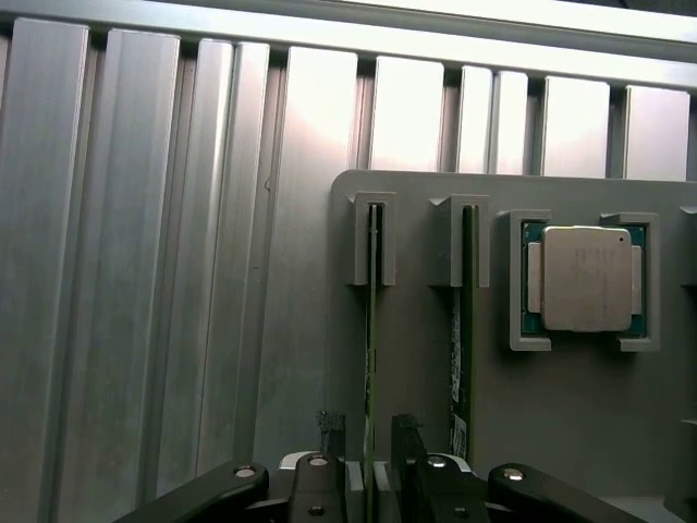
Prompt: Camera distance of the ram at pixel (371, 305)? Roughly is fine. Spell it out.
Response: sixteen centimetres

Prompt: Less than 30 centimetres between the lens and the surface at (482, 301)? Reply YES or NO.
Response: YES

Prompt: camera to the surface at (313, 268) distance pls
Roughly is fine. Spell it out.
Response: nineteen centimetres

